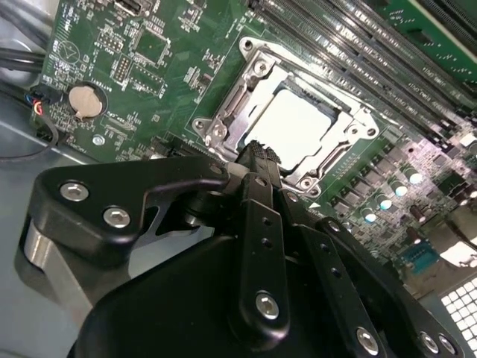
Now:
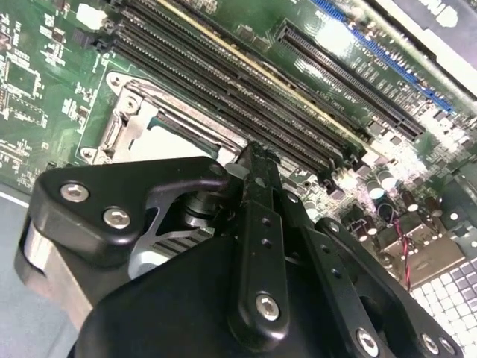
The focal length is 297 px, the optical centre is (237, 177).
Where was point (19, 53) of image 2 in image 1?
[156, 20]
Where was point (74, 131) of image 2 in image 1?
[190, 101]
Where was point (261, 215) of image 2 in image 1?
on the gripper
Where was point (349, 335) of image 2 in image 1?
on the gripper
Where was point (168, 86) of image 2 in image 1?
[299, 49]
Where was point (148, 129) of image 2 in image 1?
[274, 94]
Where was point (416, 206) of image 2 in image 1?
out of view
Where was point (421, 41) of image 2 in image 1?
out of view
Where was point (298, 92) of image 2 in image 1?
[423, 53]
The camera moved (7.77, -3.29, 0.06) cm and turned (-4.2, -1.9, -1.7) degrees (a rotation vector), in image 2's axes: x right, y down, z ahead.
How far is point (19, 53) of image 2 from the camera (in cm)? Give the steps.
Same point in image 1: (156, 20)
Lens distortion: small
Without the rotation = (156, 20) rotated by (4.2, 1.9, 1.7) degrees = (168, -10)
Disparity in x = 168 - 19 = 149 px
Pixels from centre = 168 - 237 = -69 px
Depth = (focal length × move right - pixels from centre × move ahead) / disparity = (297 × 7.77 - (-69) × 0.06) / 149 = (2307.69 - (-4.14)) / 149 = 2311.83 / 149 = 15.5 cm
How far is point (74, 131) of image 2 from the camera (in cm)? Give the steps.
Same point in image 1: (190, 101)
Lens distortion: small
Without the rotation = (190, 101) rotated by (4.2, 1.9, 1.7) degrees = (202, 76)
Disparity in x = 202 - 74 = 128 px
Pixels from centre = 202 - 237 = -35 px
Depth = (focal length × move right - pixels from centre × move ahead) / disparity = (297 × 7.77 - (-35) × 0.06) / 128 = (2307.69 - (-2.1)) / 128 = 2309.79 / 128 = 18.0 cm
